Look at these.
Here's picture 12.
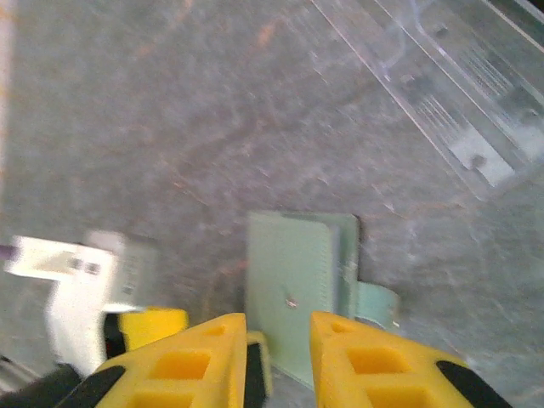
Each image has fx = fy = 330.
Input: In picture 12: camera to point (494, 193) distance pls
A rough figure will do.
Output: 17 centimetres
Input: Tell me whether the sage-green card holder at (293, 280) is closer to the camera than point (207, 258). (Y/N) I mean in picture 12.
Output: Y
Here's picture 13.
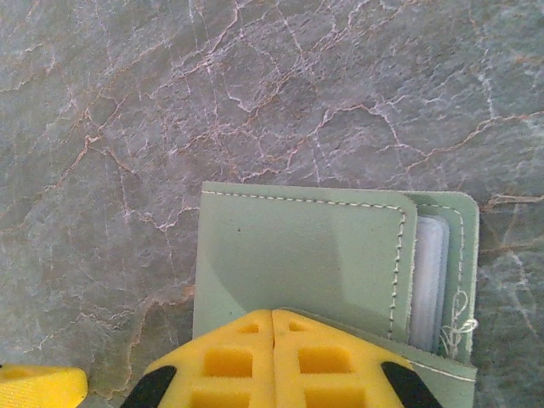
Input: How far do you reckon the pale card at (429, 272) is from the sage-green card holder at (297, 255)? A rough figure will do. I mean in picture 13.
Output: 3 centimetres
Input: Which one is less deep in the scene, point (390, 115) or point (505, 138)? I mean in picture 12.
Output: point (505, 138)
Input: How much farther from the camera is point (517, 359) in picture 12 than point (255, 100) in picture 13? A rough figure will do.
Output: 6 centimetres
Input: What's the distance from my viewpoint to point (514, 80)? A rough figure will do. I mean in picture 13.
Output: 7 centimetres
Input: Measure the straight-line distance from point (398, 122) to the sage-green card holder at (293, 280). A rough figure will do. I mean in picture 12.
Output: 12 centimetres
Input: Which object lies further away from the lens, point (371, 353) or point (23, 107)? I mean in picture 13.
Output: point (23, 107)
